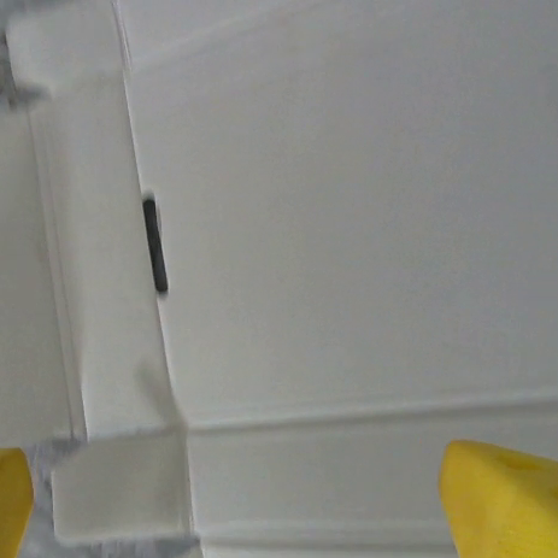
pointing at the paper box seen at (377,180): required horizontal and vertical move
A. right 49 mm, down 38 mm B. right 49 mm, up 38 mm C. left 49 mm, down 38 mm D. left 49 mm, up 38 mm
B
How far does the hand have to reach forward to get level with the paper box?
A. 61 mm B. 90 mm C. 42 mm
B
